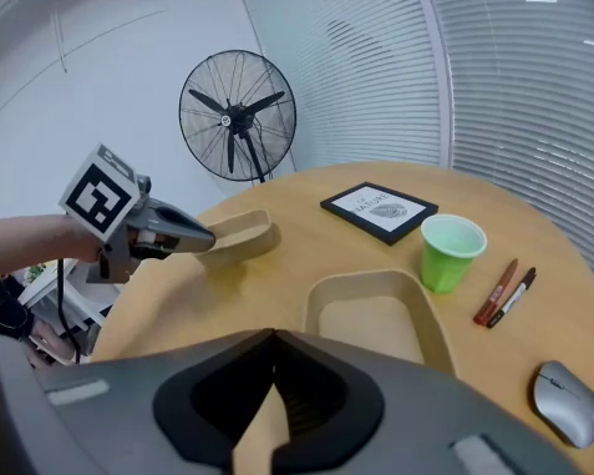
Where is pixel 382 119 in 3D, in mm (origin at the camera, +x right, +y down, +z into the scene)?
(354, -470, 662)

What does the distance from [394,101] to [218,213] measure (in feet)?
2.46

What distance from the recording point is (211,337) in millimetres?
221

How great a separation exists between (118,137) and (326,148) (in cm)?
146.4

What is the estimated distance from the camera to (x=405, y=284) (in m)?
0.18

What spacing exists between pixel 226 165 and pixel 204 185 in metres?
0.40

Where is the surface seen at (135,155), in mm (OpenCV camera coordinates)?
(-1176, -617, 1029)

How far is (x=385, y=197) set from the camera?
1.319 feet

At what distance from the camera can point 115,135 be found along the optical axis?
893 mm

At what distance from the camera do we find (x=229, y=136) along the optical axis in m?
1.00

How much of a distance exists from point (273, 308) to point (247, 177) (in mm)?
1130

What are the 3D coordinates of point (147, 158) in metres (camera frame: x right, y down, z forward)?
(-1.099, -0.595, 1.090)

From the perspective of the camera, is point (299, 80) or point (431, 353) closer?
point (431, 353)

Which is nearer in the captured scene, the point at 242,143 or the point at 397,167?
the point at 397,167

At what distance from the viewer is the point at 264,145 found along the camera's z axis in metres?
1.10

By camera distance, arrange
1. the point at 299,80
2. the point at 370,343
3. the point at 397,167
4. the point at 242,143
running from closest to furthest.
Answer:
1. the point at 370,343
2. the point at 397,167
3. the point at 299,80
4. the point at 242,143

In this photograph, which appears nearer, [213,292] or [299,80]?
[213,292]

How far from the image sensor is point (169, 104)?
1007 millimetres

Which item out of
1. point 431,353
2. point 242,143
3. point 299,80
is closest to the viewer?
point 431,353

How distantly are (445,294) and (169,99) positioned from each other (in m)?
1.71

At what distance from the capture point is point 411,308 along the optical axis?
0.17 meters

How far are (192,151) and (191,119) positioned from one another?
215 mm

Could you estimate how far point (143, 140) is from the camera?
3.350ft
